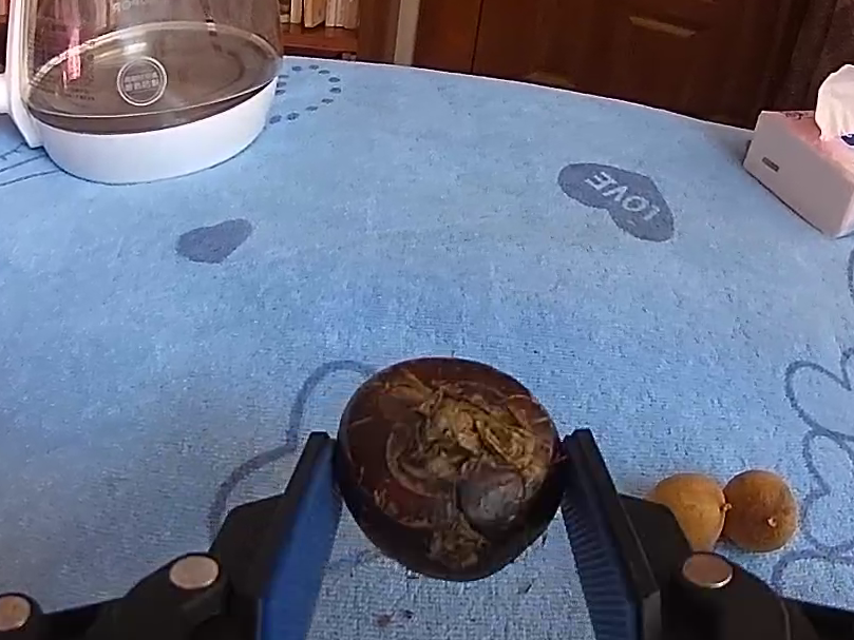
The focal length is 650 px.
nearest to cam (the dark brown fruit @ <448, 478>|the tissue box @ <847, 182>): the dark brown fruit
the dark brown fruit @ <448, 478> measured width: 3.9 cm
